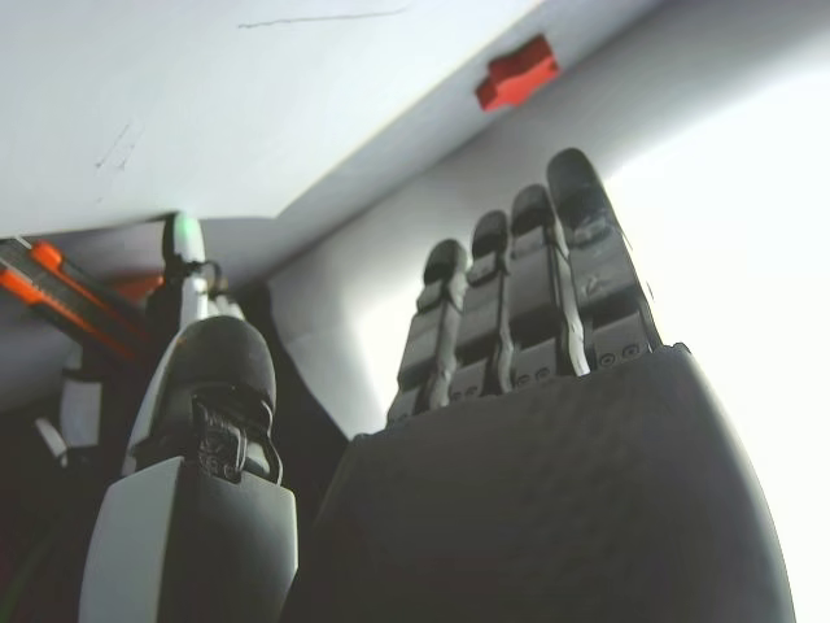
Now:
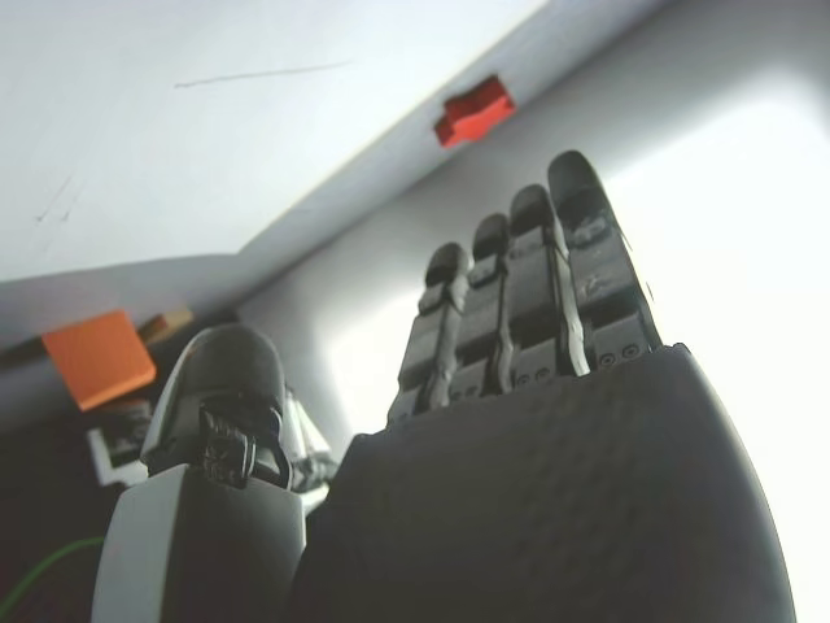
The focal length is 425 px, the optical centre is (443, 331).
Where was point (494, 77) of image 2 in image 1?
[541, 36]
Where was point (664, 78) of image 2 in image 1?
[715, 43]
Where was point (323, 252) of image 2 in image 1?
[355, 223]
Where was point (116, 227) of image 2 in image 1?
[166, 180]
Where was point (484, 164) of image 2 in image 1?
[521, 133]
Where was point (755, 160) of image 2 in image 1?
[808, 130]
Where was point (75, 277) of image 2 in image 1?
[124, 232]
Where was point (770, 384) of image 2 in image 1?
[812, 365]
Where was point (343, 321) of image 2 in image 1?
[372, 293]
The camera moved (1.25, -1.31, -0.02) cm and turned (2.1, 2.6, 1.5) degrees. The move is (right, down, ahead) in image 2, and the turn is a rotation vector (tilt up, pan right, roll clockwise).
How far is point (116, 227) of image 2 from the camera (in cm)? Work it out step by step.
In image 1: (166, 180)
Lens distortion: small
Without the rotation = (166, 180) rotated by (-2.1, -2.6, -1.5) degrees = (138, 201)
Disparity in y = 201 − 227 = -26 px
Pixels from centre = 201 − 331 = -130 px
Depth = (focal length × move down − pixels from centre × move ahead) / disparity = (425 × (-1.31) − (-130) × (-0.02)) / (-26) = (-556.75 − 2.6) / (-26) = -559.35 / (-26) = 21.5 cm
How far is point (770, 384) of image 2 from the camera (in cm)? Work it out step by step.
In image 1: (812, 365)
Lens distortion: small
Without the rotation = (812, 365) rotated by (-2.1, -2.6, -1.5) degrees = (781, 370)
Disparity in y = 370 − 384 = -14 px
Pixels from centre = 370 − 331 = 39 px
Depth = (focal length × move down − pixels from centre × move ahead) / disparity = (425 × (-1.31) − 39 × (-0.02)) / (-14) = (-556.75 − (-0.78)) / (-14) = -555.97 / (-14) = 39.7 cm
